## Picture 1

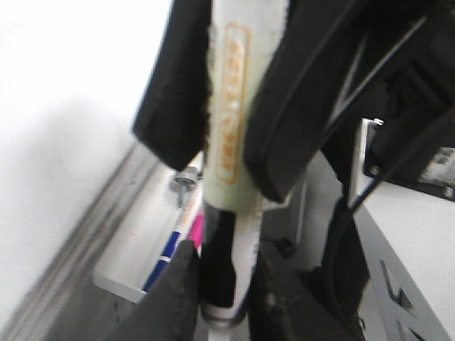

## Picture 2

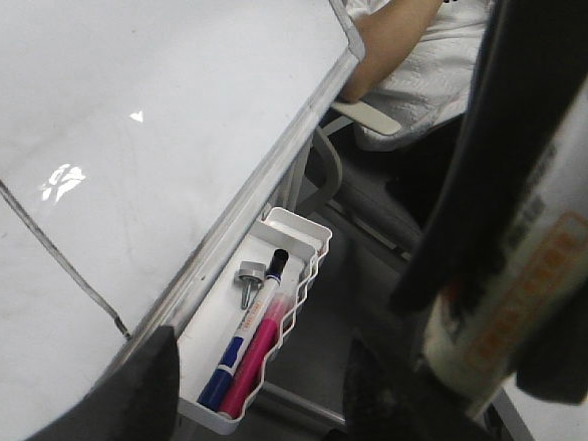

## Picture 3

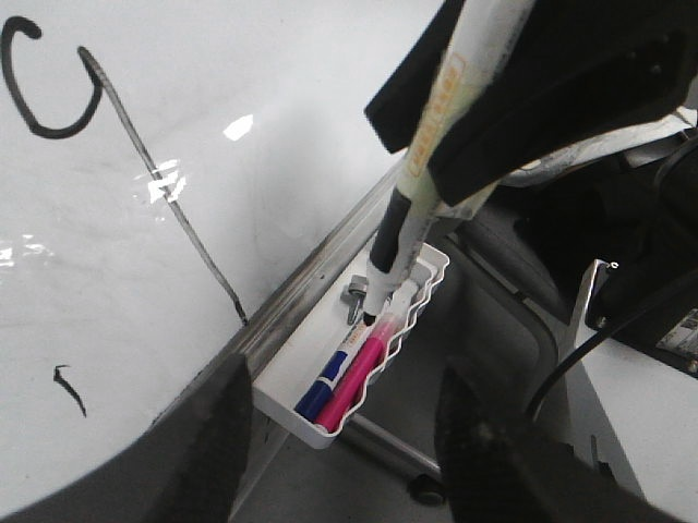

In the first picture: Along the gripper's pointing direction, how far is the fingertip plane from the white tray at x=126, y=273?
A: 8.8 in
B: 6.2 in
A: 8.8 in
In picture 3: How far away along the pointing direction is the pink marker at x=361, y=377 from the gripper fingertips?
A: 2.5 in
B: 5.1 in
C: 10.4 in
C: 10.4 in
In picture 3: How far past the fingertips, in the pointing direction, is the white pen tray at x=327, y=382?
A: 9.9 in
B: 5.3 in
A: 9.9 in
